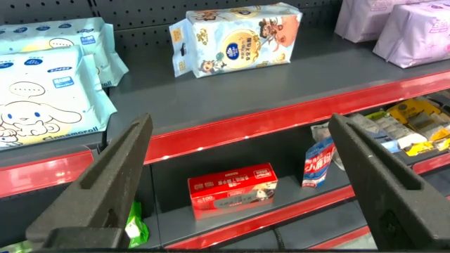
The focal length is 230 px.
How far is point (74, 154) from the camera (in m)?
0.327
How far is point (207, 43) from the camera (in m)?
0.412
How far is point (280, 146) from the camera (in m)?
0.887
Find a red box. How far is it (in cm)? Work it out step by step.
Pixel: (232, 190)
Edges: (191, 199), (276, 182)
Size in the image = √((276 − 191)² + (199 − 182)²) = 87 px
True size ≈ 23.4 cm
Depth = focal length × true size ÷ size in the image = 230 × 23.4 ÷ 87 = 61.9 cm
